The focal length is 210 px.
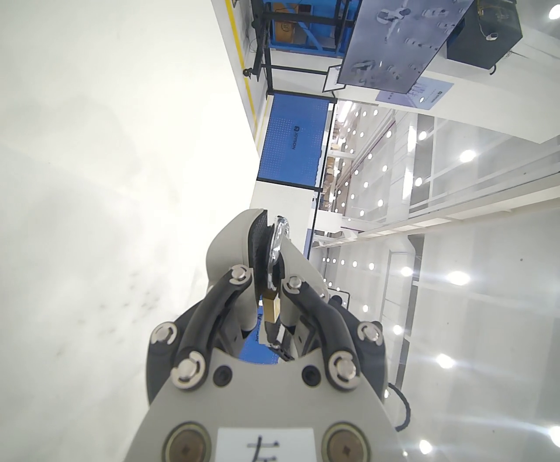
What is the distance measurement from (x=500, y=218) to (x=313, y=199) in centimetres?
470.5

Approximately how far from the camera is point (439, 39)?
1.603 meters

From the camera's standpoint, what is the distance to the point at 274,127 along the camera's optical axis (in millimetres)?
3315

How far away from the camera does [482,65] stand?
2295mm

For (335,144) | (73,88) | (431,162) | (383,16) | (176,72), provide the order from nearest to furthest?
(73,88), (176,72), (383,16), (431,162), (335,144)

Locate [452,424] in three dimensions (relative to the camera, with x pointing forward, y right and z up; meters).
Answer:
(4.078, 3.994, -4.282)

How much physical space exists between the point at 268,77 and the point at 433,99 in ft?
8.124

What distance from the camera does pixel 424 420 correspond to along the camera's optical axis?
4.520 m

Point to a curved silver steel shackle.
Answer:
[280,236]

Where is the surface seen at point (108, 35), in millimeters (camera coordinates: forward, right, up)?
(124, -109, 130)

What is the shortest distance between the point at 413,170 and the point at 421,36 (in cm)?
506.0

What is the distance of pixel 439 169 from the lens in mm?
5459

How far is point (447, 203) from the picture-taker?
205.65 inches

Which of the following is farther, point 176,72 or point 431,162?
point 431,162

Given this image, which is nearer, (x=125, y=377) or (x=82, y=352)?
(x=82, y=352)

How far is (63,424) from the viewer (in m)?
0.150

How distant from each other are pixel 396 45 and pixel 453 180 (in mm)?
4868

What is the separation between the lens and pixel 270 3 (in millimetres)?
2045
